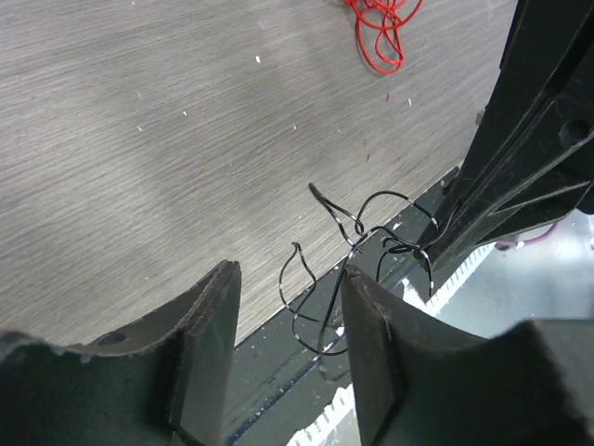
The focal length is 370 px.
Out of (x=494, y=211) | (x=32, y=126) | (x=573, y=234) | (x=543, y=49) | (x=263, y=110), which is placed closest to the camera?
(x=543, y=49)

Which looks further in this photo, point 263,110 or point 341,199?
point 341,199

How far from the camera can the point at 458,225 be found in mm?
159

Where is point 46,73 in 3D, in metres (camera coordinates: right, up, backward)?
(-0.152, 0.091, -0.217)

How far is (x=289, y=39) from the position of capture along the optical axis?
312 mm

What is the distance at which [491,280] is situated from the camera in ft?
1.574

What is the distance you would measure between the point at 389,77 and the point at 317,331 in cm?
26.7

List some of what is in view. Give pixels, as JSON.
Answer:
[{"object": "separate red cable", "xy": [380, 29]}]

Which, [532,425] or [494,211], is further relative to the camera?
[494,211]

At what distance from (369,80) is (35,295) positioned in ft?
1.086

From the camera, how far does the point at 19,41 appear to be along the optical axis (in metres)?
0.210

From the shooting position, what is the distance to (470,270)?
45.4 cm

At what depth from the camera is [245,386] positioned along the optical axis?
0.942 ft

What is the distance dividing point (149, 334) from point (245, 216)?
0.216 meters

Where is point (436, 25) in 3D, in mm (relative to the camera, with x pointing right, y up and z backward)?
(164, 235, -425)

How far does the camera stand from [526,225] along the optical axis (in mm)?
177

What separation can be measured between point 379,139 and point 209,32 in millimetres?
188

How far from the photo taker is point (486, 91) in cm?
48.3
